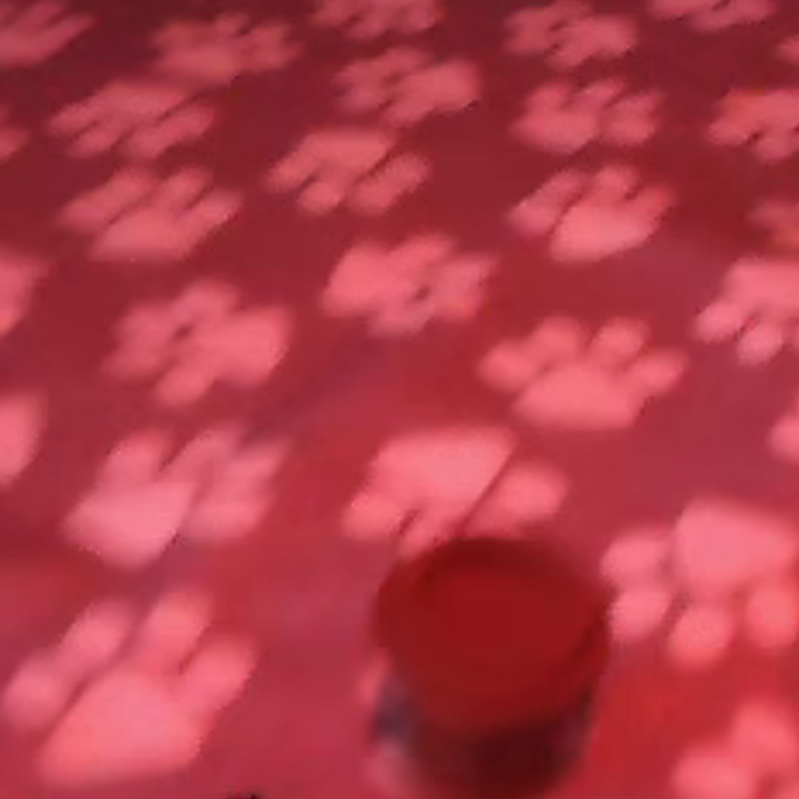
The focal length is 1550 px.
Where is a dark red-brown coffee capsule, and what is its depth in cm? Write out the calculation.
Location: (494, 635)
Edges: (492, 538), (492, 797)
Size in the image = 797 − 538 = 259 px
True size ≈ 3.4 cm
Depth = focal length × true size / size in the image = 1550 × 3.4 / 259 = 20.3 cm
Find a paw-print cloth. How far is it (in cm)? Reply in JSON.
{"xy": [105, 153], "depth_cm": 32.6}
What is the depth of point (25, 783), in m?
0.20
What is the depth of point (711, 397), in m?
0.27
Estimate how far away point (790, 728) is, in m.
0.22
